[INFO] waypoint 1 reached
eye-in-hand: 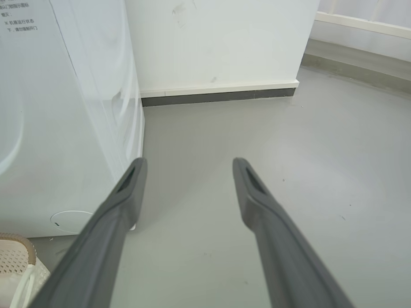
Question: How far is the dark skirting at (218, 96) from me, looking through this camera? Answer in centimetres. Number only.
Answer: 96.5

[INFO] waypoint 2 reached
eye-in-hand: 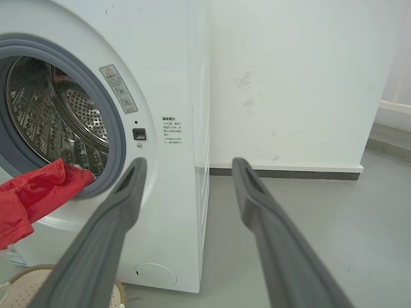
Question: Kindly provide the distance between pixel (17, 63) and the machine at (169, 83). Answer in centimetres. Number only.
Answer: 39.5

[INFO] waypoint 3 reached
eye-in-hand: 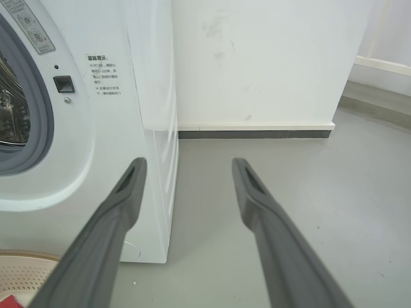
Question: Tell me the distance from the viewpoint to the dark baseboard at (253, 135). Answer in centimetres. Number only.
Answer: 100.6

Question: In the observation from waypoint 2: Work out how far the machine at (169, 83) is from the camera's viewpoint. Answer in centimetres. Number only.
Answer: 31.6

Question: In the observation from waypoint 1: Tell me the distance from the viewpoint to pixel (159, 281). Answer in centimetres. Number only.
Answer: 46.8

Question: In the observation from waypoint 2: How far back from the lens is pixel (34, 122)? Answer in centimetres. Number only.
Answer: 65.3

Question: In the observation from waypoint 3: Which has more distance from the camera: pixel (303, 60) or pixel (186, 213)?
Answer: pixel (303, 60)

